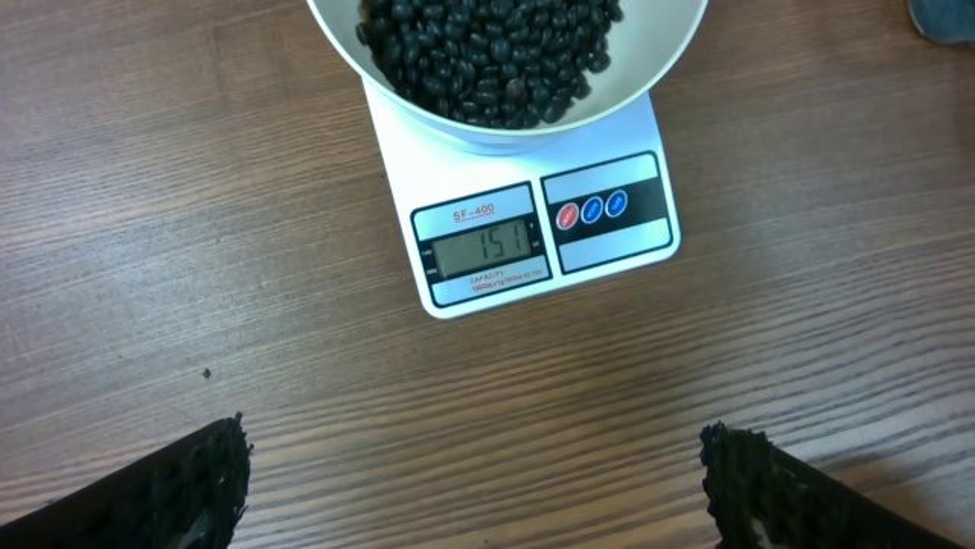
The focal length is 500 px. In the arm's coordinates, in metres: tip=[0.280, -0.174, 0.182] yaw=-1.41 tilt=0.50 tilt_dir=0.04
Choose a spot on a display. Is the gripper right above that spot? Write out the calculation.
Display: at (482, 249)
Spot straight below the gripper: (465, 346)
Error right in the picture ≈ 0.008 m
Error up in the picture ≈ 0.054 m
Picture right, in the arm's axes = (cos(yaw), sin(yaw)) = (cos(-1.41), sin(-1.41)) = (0.160, -0.987)
Picture up, in the arm's axes = (-sin(yaw), cos(yaw)) = (0.987, 0.160)
Move = error right × picture right + error up × picture up = 0.008 × (0.160, -0.987) + 0.054 × (0.987, 0.160) = (0.055, 0.001) m
New position = tip + move = (0.280, -0.174) + (0.055, 0.001) = (0.335, -0.173) m
Distance to move = √(0.055² + 0.001²) = 0.055 m
Lined up (within 0.02 m)? 0.055 ≥ 0.02, so no
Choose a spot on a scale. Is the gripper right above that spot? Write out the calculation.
Scale: at (529, 221)
Spot straight below the gripper: (465, 346)
Error right in the picture ≈ 0.034 m
Error up in the picture ≈ 0.071 m
Picture right, in the arm's axes = (cos(yaw), sin(yaw)) = (cos(-1.41), sin(-1.41)) = (0.160, -0.987)
Picture up, in the arm's axes = (-sin(yaw), cos(yaw)) = (0.987, 0.160)
Move = error right × picture right + error up × picture up = 0.034 × (0.160, -0.987) + 0.071 × (0.987, 0.160) = (0.076, -0.022) m
New position = tip + move = (0.280, -0.174) + (0.076, -0.022) = (0.356, -0.196) m
Distance to move = √(0.076² + (-0.022)²) = 0.079 m
Lined up (within 0.02 m)? 0.079 ≥ 0.02, so no
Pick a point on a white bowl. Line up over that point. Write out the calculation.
White bowl: at (651, 35)
Spot straight below the gripper: (465, 346)
Error right in the picture ≈ 0.078 m
Error up in the picture ≈ 0.146 m
Picture right, in the arm's axes = (cos(yaw), sin(yaw)) = (cos(-1.41), sin(-1.41)) = (0.160, -0.987)
Picture up, in the arm's axes = (-sin(yaw), cos(yaw)) = (0.987, 0.160)
Move = error right × picture right + error up × picture up = 0.078 × (0.160, -0.987) + 0.146 × (0.987, 0.160) = (0.157, -0.054) m
New position = tip + move = (0.280, -0.174) + (0.157, -0.054) = (0.437, -0.228) m
Distance to move = √(0.157² + (-0.054)²) = 0.166 m
Lined up already (within 0.02 m)? 0.166 ≥ 0.02, so no
